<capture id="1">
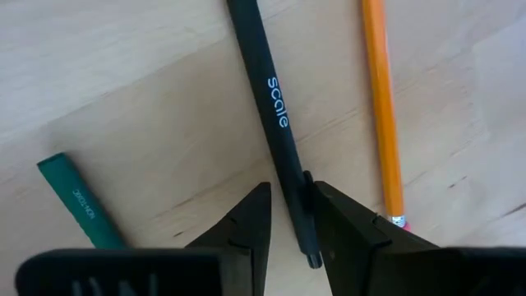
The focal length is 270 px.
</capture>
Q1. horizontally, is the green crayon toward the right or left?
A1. left

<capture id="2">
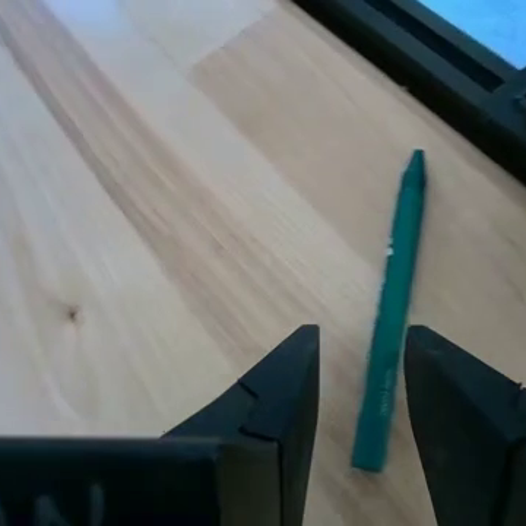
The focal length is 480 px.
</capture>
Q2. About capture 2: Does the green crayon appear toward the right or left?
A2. right

